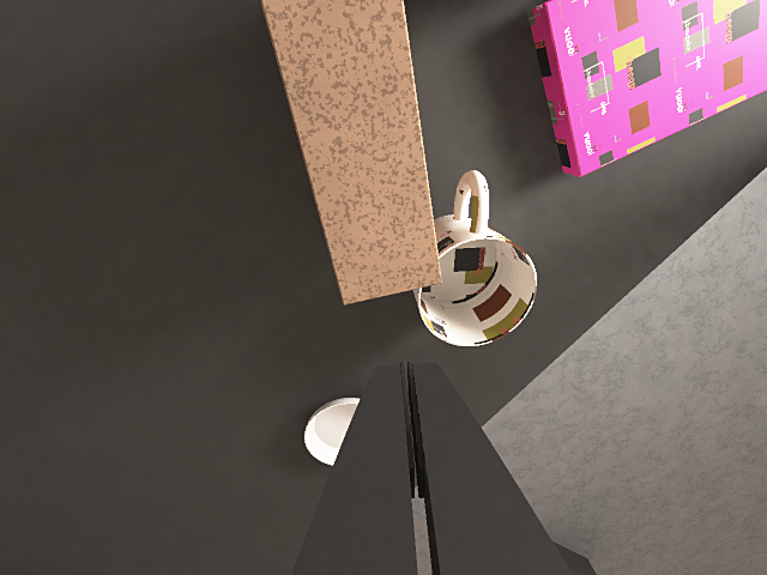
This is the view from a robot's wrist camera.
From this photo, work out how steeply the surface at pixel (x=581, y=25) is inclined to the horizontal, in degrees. 0
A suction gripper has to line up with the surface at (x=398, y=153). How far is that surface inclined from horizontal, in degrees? 0
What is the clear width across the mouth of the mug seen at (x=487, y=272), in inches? 2.9
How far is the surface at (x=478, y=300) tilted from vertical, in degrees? 3
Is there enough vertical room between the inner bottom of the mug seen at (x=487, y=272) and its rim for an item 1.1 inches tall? yep
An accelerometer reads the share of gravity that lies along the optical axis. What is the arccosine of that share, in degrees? 26
